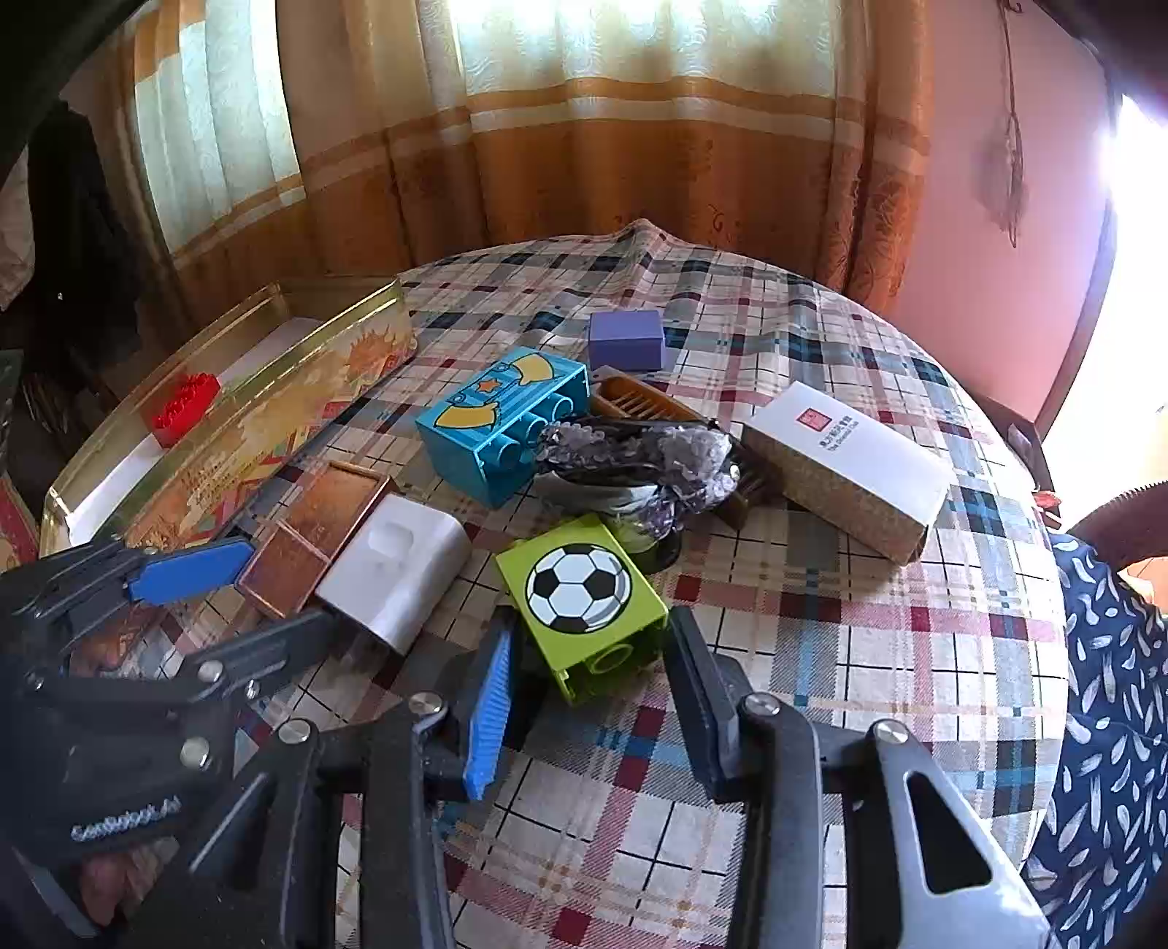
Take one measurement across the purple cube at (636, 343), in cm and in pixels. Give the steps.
Real span ≈ 4.0 cm
Edge pixels: (587, 345), (665, 342)
Span in the image = √((665 - 587)² + (345 - 342)²) = 78 px
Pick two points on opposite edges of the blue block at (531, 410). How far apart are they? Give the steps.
Real span ≈ 7.4 cm
Edge pixels: (439, 476), (587, 371)
Span in the image = √((587 - 439)² + (476 - 371)²) = 181 px
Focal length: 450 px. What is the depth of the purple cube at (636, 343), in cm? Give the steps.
Depth = focal length · real span / span in the image = 450 · 4.0 / 78 = 23.1 cm
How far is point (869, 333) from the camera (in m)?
0.227
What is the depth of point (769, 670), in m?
0.116
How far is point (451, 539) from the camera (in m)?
0.140
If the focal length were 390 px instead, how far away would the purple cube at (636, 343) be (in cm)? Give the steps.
Depth = focal length · real span / span in the image = 390 · 4.0 / 78 = 20.0 cm
